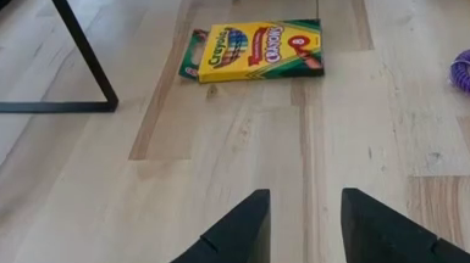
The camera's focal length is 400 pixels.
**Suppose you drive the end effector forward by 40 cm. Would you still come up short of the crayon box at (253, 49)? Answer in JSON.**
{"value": false}

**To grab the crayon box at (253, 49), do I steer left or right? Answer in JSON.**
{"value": "left"}

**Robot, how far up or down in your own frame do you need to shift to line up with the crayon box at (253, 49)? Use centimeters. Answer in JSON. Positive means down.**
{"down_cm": -1.0}

